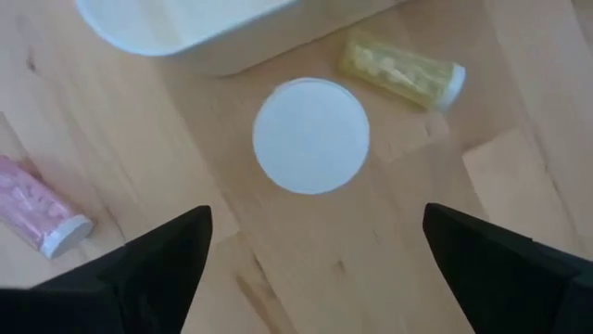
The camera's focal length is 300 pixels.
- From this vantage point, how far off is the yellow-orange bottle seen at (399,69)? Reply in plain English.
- Looking through the camera, the yellow-orange bottle seen at (399,69) is about 16.5cm away.
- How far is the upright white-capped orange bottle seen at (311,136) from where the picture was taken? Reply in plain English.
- Relative to the camera, the upright white-capped orange bottle seen at (311,136) sits at a depth of 11.5cm.
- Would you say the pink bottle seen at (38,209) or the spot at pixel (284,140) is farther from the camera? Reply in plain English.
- Of the two, the pink bottle seen at (38,209) and the spot at pixel (284,140), the farther is the pink bottle seen at (38,209).
